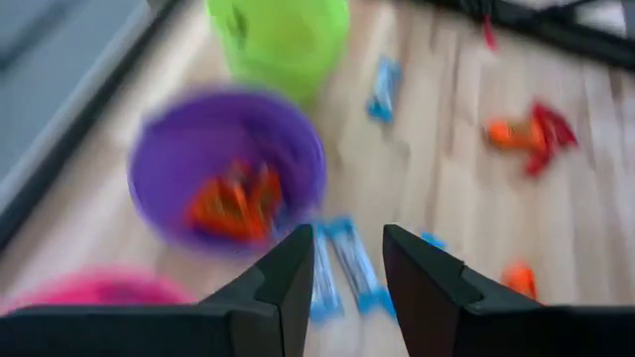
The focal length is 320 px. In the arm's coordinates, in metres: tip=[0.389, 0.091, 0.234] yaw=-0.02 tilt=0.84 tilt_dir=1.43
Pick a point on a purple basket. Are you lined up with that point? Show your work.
Purple basket: pixel (234, 124)
Spot straight below the gripper: (300, 309)
Gap right in the picture: about -0.073 m
Gap up in the picture: about 0.158 m
Picture right, in the arm's axes = (cos(yaw), sin(yaw)) = (cos(-0.02), sin(-0.02)) = (1.000, -0.020)
Picture up, in the arm's axes = (-sin(yaw), cos(yaw)) = (0.020, 1.000)
Move = gap right * picture right + gap up * picture up = -0.073 * (1.000, -0.020) + 0.158 * (0.020, 1.000) = (-0.070, 0.159) m
Goal = tip + move = (0.389, 0.091) + (-0.070, 0.159) = (0.319, 0.250) m
Length of the move = sqrt((-0.070)^2 + 0.159^2) = 0.174 m
Lined up (within 0.02 m)? 0.174 >= 0.02, so no
